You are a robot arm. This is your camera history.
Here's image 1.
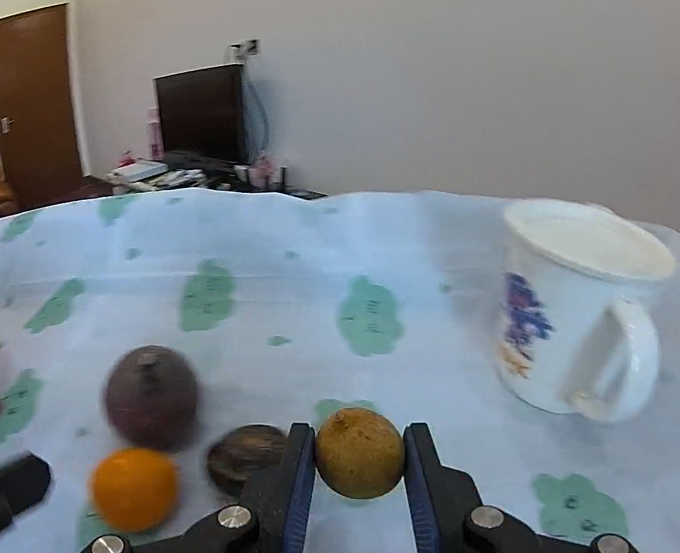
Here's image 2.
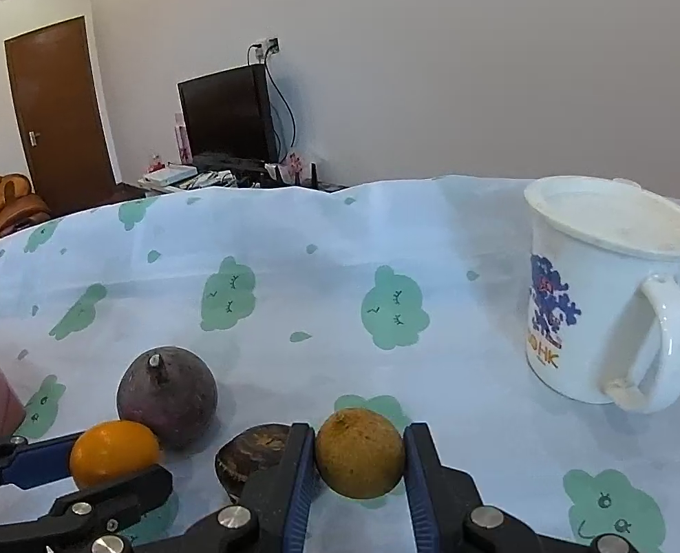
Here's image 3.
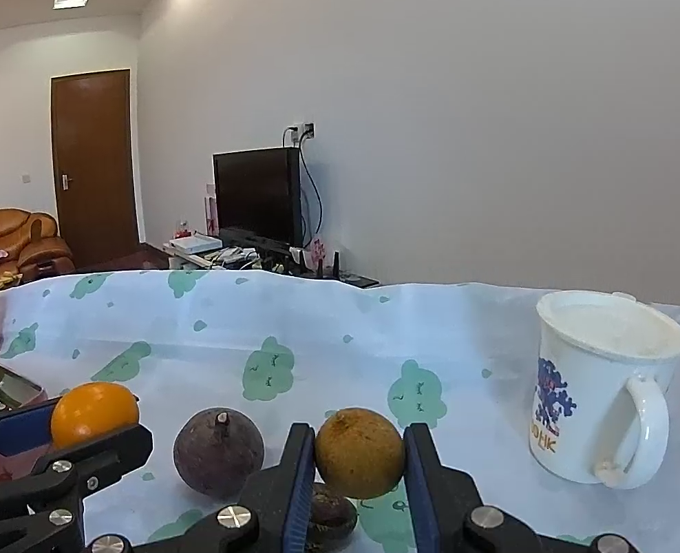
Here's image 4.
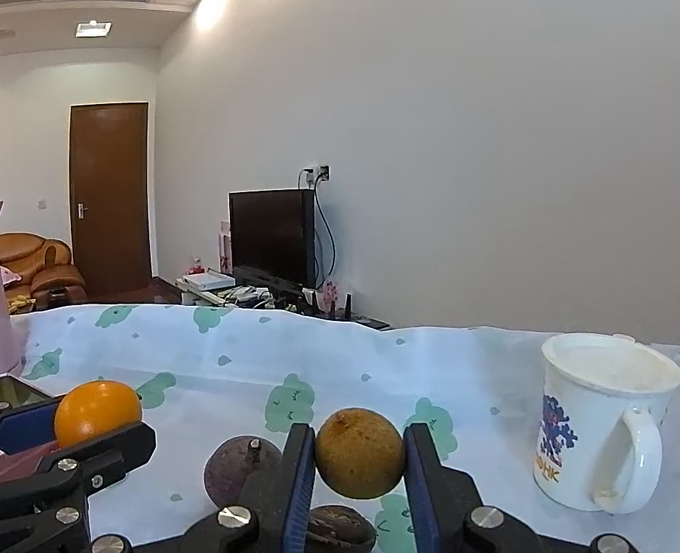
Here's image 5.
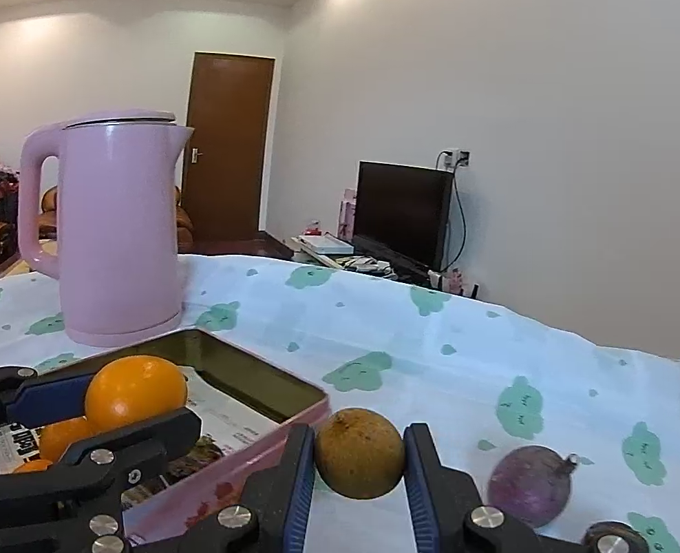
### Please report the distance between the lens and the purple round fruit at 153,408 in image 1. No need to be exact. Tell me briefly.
Estimated at 17 cm.

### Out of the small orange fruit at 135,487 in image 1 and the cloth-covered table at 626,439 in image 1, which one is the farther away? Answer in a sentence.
The cloth-covered table is the farther one.

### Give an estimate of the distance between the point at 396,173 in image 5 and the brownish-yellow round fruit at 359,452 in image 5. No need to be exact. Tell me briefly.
Approximately 203 cm.

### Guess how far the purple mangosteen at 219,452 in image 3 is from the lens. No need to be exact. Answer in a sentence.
The camera is 20 cm from the purple mangosteen at 219,452 in image 3.

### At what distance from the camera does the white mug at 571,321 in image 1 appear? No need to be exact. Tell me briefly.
Somewhere near 18 cm.

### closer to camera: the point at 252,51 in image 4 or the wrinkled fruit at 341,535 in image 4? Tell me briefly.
Looks like the wrinkled fruit at 341,535 in image 4.

